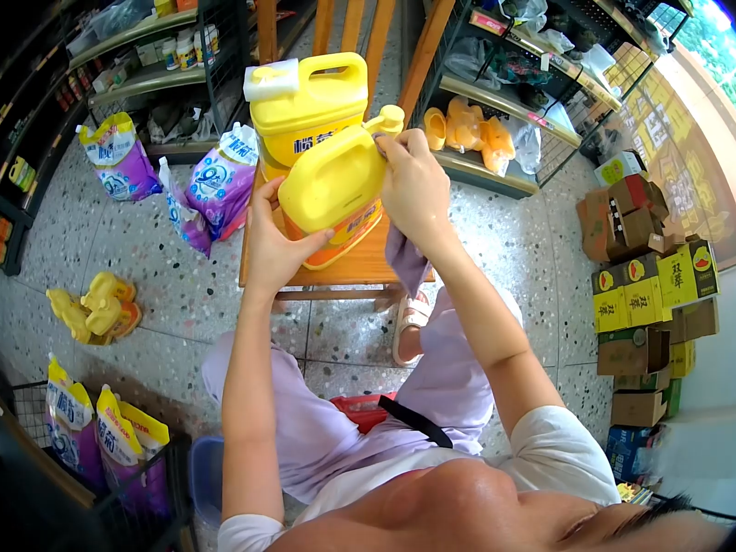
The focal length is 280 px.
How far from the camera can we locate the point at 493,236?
1.099 m

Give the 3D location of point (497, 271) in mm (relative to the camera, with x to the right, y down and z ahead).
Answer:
(527, -19, 1066)

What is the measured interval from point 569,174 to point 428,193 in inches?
71.61

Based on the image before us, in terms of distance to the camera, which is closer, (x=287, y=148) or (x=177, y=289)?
(x=287, y=148)

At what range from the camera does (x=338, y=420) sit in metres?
0.497

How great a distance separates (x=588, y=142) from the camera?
1385 millimetres

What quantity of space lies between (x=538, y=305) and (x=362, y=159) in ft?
3.645

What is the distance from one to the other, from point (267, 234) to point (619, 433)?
76.83 inches

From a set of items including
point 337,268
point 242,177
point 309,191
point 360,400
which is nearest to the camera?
point 309,191

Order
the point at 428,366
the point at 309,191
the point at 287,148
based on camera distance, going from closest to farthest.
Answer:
the point at 309,191, the point at 287,148, the point at 428,366

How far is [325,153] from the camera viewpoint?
26.5cm

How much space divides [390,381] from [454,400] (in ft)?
1.364

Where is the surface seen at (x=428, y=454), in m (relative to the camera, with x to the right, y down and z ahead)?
(0.069, 0.207, 0.276)

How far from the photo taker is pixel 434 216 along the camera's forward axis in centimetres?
28.7

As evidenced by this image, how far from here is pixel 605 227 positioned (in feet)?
3.507

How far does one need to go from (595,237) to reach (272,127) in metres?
1.578

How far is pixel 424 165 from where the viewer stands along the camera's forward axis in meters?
0.269

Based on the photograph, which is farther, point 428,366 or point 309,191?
point 428,366

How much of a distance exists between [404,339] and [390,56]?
1.580 m

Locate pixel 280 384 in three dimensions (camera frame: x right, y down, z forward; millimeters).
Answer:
(-134, 164, 392)

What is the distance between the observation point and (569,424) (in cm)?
19.0

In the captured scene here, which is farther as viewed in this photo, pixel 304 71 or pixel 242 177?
pixel 242 177

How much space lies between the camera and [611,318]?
1.021 meters
